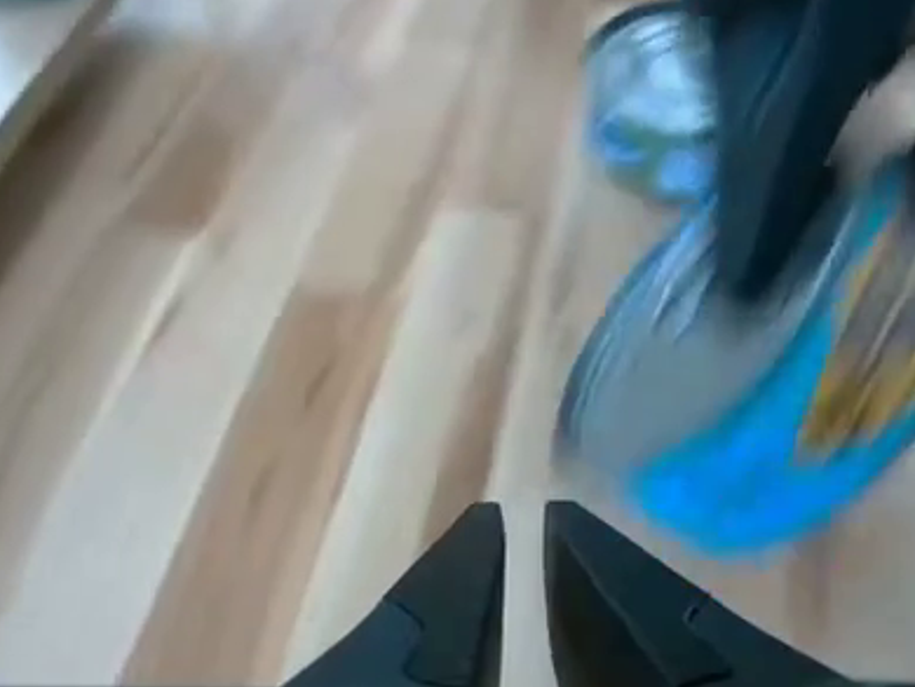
> How far am I from the silver-lidded tin at <651, 94>, measured at the fingertips, in mm? A rough figure will do. Format: JSON
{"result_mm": 222}
> Before grasping the teal tin at <697, 378>, should you move the gripper right? Format: JSON
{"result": true}
> Moving forward 31 mm along where it's aimed, does the hand stay short of the teal tin at <697, 378>? Format: JSON
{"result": true}
